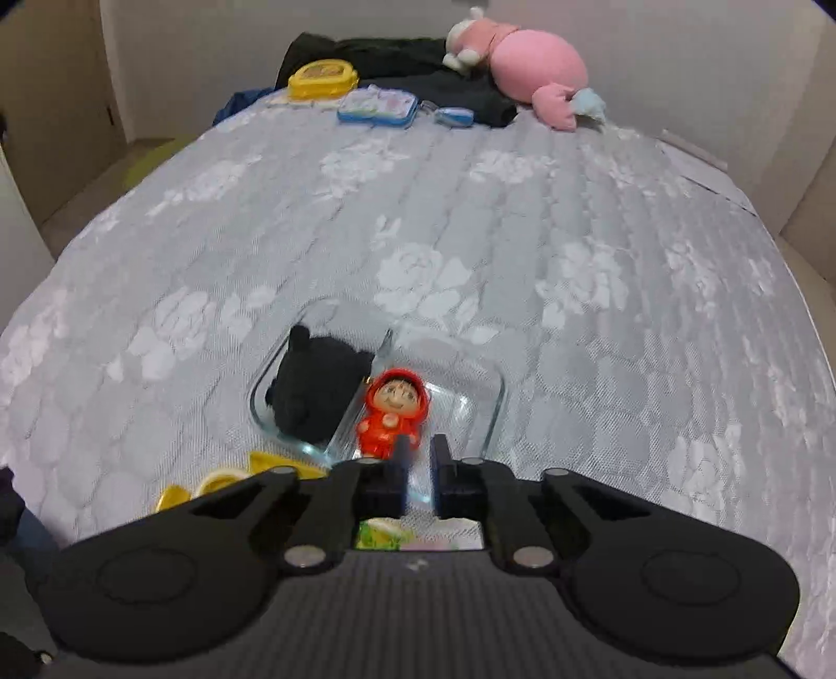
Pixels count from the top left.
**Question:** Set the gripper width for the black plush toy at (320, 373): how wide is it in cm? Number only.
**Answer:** 6.1

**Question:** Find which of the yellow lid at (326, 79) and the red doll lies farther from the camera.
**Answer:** yellow lid

